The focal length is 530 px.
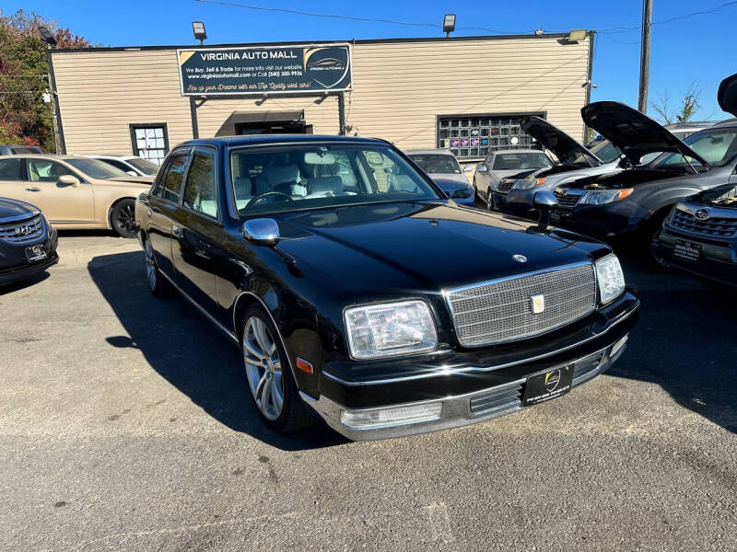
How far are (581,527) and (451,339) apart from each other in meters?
0.92

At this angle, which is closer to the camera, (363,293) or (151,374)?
(363,293)

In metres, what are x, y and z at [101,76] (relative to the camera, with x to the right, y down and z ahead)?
(-8.36, -6.25, 16.56)

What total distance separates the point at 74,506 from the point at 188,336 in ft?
7.35

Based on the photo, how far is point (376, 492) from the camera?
7.98ft

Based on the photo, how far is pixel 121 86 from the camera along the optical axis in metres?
16.6

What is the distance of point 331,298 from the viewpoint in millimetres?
2260

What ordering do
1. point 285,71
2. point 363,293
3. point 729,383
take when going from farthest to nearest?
point 285,71
point 729,383
point 363,293

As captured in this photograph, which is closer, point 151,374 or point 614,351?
point 614,351

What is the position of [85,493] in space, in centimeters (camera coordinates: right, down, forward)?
(-133, 102, 248)

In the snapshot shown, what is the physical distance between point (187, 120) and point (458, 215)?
51.0 feet

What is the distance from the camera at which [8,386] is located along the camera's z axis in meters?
3.67

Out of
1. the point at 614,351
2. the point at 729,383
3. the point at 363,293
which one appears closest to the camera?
the point at 363,293

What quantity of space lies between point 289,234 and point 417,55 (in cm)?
1543

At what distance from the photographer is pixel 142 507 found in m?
2.37

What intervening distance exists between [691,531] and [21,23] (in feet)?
177

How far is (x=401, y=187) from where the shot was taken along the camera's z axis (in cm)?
395

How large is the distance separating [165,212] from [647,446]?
13.0ft

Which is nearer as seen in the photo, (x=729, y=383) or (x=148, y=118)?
(x=729, y=383)

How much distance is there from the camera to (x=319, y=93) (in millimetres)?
16797

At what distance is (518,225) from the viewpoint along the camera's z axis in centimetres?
316

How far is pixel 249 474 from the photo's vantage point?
259 cm

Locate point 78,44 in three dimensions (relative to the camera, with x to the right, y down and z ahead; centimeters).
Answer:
(-2454, -1963, 4478)
